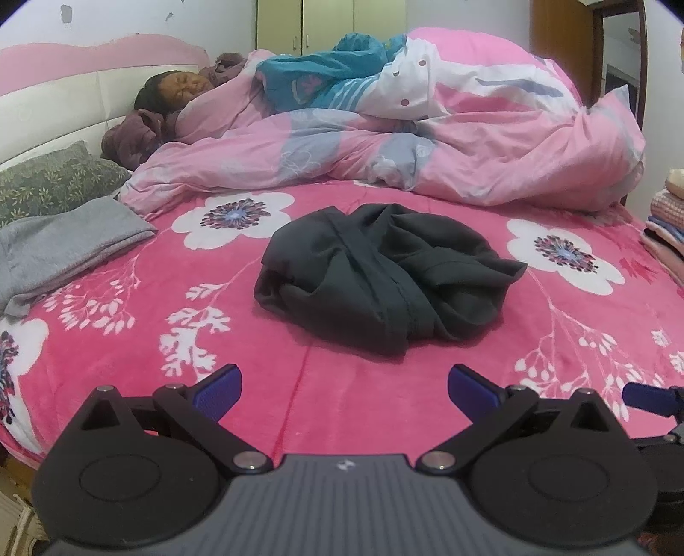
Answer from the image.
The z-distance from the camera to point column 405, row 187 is 665 mm.
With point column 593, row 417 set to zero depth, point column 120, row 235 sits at 368 mm.
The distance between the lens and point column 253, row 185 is 636 mm.
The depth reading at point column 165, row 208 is 571 mm.
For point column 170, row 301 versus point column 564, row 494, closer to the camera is point column 564, row 494.
